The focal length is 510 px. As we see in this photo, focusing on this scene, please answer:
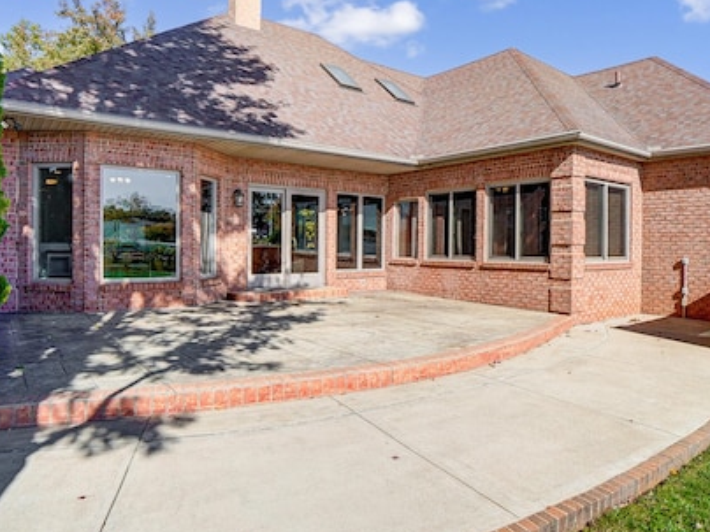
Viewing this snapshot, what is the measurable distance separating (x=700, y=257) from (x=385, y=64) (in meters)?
11.7

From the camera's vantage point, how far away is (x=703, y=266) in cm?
984

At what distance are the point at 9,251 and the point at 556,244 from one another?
990 cm

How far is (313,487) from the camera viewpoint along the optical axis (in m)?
3.33

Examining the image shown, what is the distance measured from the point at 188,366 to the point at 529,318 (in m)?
5.91

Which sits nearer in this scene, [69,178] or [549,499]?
[549,499]

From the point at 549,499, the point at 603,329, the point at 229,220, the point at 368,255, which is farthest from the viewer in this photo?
the point at 368,255

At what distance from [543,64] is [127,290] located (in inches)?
483

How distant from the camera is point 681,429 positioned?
13.8 ft

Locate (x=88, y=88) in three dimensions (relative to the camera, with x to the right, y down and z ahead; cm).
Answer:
(-459, -311, 929)

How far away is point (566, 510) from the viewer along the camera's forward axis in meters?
2.91

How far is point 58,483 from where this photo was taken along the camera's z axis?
11.4ft

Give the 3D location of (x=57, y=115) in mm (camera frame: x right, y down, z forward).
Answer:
(-4619, -2387, 8417)

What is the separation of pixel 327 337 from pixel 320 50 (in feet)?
36.5

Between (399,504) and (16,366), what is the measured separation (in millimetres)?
4664

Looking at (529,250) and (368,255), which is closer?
(529,250)

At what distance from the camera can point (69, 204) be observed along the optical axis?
381 inches

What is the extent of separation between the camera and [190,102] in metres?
10.1

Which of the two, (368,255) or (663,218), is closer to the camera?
(663,218)

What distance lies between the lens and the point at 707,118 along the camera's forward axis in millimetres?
10037

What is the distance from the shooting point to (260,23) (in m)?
14.4

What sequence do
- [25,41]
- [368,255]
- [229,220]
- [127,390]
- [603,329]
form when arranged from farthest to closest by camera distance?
[25,41] → [368,255] → [229,220] → [603,329] → [127,390]

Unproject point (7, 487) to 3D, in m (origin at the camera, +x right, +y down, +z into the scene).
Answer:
(-2.15, 1.38, 3.44)
